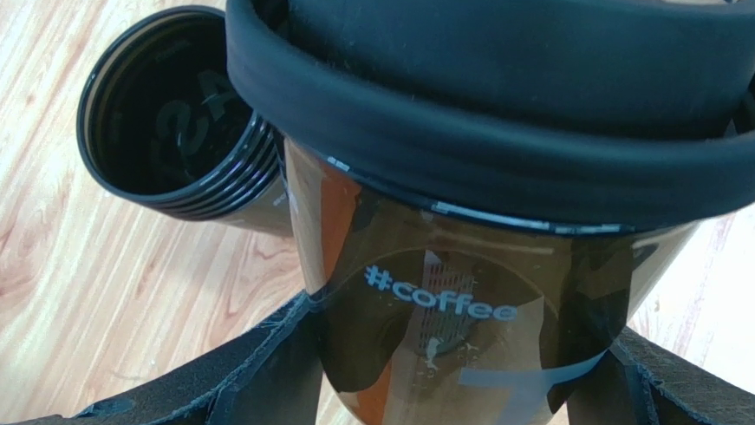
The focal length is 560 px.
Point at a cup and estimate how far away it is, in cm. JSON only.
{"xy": [176, 143], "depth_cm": 28.4}
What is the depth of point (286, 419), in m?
0.104
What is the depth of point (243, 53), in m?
0.070
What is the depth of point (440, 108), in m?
0.063
